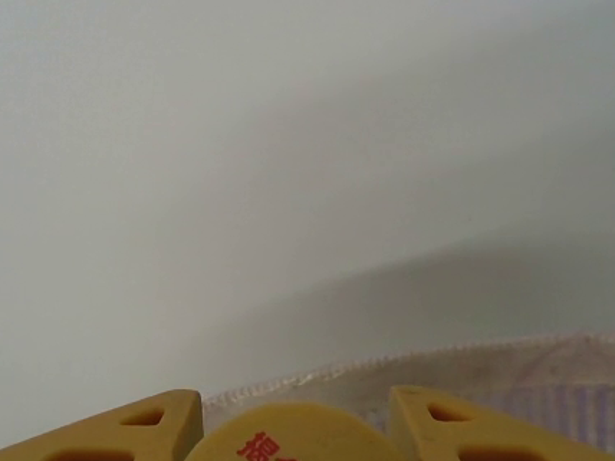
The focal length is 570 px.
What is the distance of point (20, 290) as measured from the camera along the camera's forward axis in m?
0.337

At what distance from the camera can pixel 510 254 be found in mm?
365

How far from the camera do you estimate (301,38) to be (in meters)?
0.262

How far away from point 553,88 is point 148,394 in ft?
1.077

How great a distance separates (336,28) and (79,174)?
152mm

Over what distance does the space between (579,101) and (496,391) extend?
18.2 cm

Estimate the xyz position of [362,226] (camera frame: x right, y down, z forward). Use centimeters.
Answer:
(3.2, -0.3, 33.4)

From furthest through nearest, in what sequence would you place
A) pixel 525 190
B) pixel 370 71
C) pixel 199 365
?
pixel 199 365, pixel 525 190, pixel 370 71

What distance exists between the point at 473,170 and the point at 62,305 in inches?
10.20

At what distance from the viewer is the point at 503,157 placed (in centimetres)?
31.7

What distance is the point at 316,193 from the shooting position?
1.040 ft

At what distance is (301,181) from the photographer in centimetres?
31.1

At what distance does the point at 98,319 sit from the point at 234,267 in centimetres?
9.6

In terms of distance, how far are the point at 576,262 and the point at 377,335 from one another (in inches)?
5.54

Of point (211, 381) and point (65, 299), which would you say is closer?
point (65, 299)

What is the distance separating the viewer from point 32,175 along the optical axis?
29.1 cm

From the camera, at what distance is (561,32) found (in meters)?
0.275

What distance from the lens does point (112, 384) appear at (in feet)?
1.299

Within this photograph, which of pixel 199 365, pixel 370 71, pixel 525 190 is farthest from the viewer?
pixel 199 365

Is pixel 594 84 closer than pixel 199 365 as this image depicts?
Yes

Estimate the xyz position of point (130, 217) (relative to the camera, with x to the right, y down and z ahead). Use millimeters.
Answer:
(-99, -7, 313)

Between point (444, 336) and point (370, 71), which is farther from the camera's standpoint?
point (444, 336)

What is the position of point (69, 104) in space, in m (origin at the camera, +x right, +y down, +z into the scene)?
(-0.116, -0.062, 0.270)
